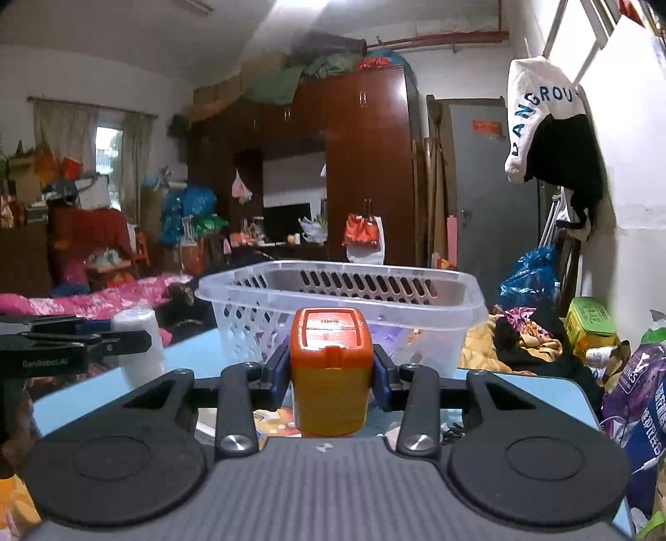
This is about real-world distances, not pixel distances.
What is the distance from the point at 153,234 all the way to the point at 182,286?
7.419 feet

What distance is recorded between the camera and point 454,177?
2.460 metres

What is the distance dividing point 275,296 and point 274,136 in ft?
9.771

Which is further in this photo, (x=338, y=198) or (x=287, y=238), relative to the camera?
(x=287, y=238)

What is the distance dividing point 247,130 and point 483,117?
7.731 feet

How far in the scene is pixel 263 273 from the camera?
42.7cm

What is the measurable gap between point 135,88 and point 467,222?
4.169 metres

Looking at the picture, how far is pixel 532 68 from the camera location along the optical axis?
903 mm

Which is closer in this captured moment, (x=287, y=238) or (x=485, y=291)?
(x=485, y=291)

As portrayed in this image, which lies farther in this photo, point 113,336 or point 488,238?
point 488,238

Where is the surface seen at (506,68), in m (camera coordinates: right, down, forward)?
(1.722, -2.062, 2.148)

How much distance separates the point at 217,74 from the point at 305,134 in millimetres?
2074

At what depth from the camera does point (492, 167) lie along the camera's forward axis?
2.275 m

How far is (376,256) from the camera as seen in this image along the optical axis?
8.243ft

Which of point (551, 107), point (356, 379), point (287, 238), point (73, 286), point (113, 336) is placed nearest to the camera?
point (356, 379)

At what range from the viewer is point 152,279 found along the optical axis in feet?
6.874

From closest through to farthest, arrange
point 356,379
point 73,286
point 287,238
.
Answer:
point 356,379
point 73,286
point 287,238

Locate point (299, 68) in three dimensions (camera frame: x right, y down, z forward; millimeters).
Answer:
(-299, -2069, 2536)

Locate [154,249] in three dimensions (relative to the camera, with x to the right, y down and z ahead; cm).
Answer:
(-207.9, -35.7, 324.4)

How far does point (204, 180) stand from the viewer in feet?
10.986

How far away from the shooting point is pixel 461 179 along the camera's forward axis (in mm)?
2411

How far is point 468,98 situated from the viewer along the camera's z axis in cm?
241.5

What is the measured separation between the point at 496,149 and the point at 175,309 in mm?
2638
